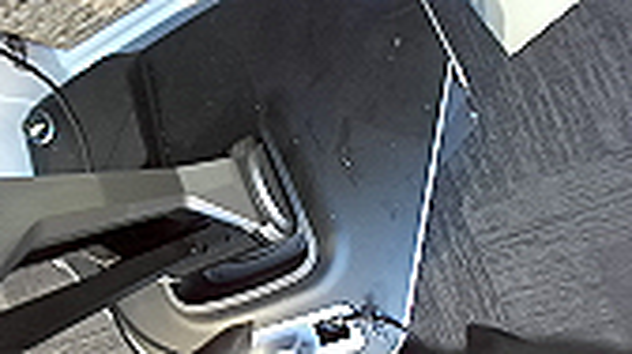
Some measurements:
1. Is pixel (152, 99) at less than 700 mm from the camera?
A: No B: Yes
B
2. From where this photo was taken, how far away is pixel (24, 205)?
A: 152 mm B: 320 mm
A
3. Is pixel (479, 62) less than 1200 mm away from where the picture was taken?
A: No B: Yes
B
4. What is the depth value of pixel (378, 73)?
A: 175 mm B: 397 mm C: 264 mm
B
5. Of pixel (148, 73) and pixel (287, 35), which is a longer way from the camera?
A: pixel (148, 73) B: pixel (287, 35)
A
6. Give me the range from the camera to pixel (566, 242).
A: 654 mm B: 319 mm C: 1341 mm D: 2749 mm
A
